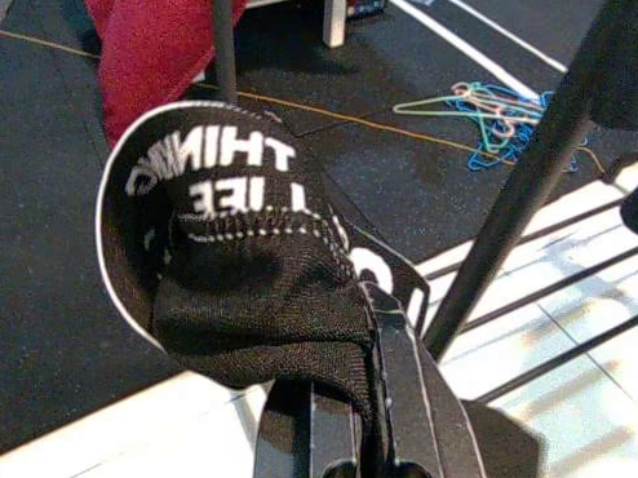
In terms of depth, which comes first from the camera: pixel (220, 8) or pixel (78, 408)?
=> pixel (220, 8)
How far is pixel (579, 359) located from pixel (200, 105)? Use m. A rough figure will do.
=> about 1.03 m
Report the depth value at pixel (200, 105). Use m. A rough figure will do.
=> about 0.09 m
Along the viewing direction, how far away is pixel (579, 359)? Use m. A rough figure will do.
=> about 0.96 m
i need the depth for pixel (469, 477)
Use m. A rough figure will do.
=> about 0.07 m
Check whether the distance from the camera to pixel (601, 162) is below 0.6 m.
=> nope
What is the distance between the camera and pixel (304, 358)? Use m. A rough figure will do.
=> about 0.08 m
